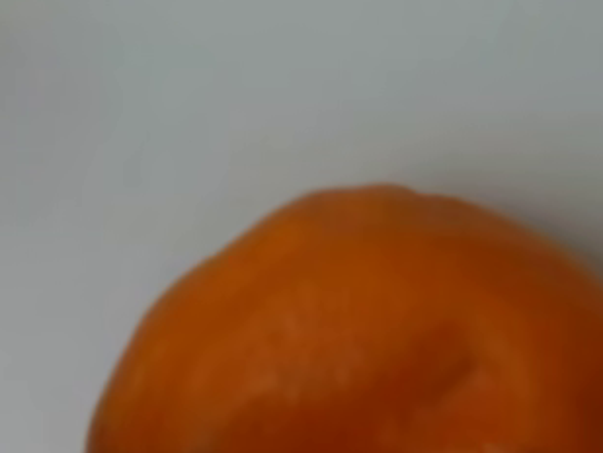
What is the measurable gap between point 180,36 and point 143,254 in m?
0.033

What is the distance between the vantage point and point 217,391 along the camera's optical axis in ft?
0.390

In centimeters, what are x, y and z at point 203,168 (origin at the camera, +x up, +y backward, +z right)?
(0.9, -17.6, -1.5)

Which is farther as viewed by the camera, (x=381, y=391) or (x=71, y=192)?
(x=71, y=192)

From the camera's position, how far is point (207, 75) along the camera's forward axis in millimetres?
175

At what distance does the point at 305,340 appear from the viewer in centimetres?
11.7

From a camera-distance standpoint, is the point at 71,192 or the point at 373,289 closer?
the point at 373,289

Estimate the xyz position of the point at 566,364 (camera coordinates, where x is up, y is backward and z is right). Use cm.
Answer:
(-1.3, -11.3, 2.6)

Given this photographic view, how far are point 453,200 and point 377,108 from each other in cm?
3.9

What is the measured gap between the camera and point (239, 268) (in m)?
0.125

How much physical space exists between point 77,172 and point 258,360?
0.238 feet

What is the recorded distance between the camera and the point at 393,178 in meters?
0.169

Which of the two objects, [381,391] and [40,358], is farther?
[40,358]

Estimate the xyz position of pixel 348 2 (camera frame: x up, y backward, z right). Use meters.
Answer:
(0.033, -0.170, 0.007)

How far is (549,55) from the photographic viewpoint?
0.534 feet

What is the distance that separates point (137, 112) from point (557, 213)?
0.064 meters

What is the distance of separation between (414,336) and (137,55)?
82 millimetres

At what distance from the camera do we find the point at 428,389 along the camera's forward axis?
0.373 ft

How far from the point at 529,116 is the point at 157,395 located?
0.229 feet

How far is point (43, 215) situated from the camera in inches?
7.16

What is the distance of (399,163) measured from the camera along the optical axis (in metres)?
0.169
